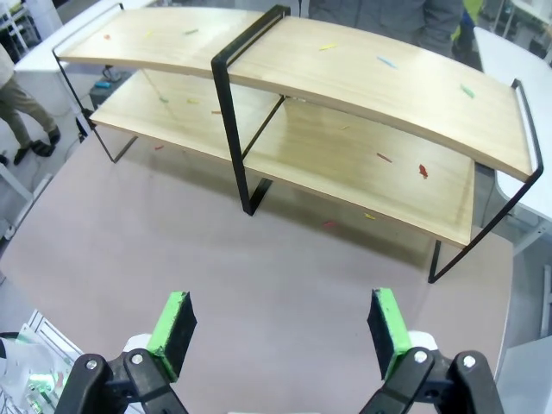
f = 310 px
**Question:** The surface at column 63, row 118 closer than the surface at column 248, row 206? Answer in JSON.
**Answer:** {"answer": false}

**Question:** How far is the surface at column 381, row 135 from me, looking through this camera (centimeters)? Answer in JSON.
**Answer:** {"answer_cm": 53.9}

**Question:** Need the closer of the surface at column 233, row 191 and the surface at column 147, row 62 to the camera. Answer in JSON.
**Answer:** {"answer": "surface at column 147, row 62"}

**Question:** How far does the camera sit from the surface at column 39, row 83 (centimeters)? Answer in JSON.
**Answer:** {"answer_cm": 261.7}

